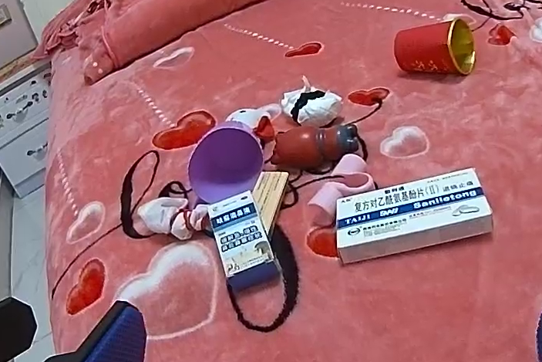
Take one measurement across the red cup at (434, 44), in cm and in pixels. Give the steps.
Physical size ≈ 6.0 cm
Opposite edges: (434, 22), (434, 74)
Size in pixels = 74 - 22 = 52 px
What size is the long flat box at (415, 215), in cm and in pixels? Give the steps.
Physical size ≈ 11.1 cm
Opposite edges: (335, 233), (487, 199)
Size in pixels = √((487 - 335)² + (233 - 199)²) = 156 px
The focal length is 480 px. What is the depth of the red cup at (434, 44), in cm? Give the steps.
Distance from the camera = focal length · physical size / size in pixels = 480 · 6.0 / 52 = 55.4 cm
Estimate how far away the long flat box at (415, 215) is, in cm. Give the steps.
Distance from the camera = focal length · physical size / size in pixels = 480 · 11.1 / 156 = 34.2 cm
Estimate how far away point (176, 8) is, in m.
0.91
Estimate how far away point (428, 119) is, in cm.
46.6
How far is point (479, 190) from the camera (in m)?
0.34
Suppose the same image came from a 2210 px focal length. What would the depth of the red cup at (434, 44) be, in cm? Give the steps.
Distance from the camera = focal length · physical size / size in pixels = 2210 · 6.0 / 52 = 255.0 cm
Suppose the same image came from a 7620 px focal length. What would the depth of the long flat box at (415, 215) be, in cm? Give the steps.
Distance from the camera = focal length · physical size / size in pixels = 7620 · 11.1 / 156 = 542.2 cm
